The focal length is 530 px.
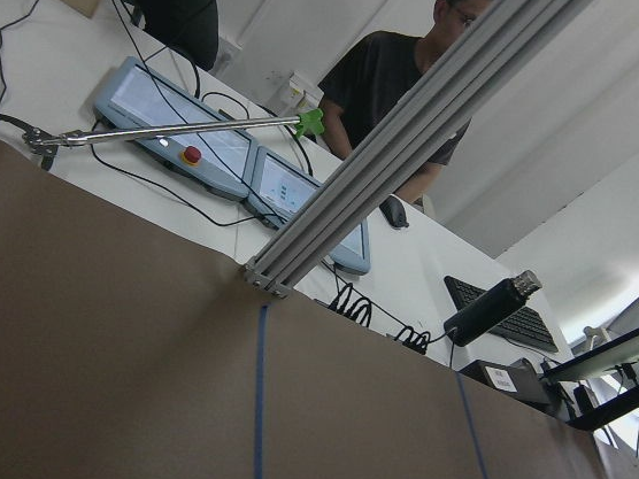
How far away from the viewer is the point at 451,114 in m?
0.562

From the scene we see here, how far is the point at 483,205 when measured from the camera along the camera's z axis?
269.4cm

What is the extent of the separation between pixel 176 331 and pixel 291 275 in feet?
0.588

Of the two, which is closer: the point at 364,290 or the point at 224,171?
the point at 224,171

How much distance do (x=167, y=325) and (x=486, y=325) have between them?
2.591 feet

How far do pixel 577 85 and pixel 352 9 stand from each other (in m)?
1.027

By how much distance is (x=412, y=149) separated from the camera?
0.587 metres

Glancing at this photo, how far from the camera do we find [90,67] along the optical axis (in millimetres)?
976

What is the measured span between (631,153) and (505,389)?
1.551 m

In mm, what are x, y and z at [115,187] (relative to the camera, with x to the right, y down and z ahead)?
(-313, -79, 822)

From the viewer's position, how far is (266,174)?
3.548 ft

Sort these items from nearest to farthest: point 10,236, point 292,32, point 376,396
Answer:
point 10,236 → point 376,396 → point 292,32

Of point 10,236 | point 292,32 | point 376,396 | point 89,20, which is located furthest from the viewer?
point 292,32

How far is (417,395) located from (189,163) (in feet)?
1.772

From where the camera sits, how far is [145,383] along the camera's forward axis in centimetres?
52.2

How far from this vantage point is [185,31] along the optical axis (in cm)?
127.1

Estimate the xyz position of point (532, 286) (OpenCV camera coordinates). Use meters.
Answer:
(0.442, 0.098, 1.106)

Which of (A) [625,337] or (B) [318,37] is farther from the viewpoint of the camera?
(B) [318,37]

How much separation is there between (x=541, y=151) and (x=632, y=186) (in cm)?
42.8

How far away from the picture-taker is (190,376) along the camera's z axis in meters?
0.561

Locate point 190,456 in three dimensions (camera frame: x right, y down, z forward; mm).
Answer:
(-123, 207, 502)

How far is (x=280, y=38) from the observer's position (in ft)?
8.033

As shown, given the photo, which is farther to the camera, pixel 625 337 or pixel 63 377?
pixel 625 337
